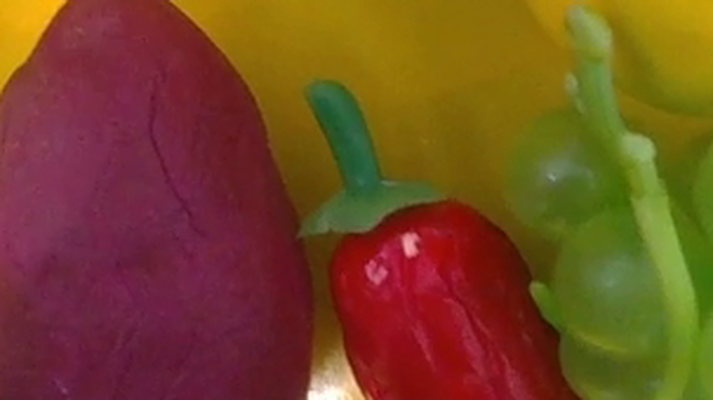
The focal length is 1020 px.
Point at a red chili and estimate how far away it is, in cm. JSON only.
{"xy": [448, 335], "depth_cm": 14.4}
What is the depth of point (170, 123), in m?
0.134
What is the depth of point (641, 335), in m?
0.118
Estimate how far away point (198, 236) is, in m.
0.135
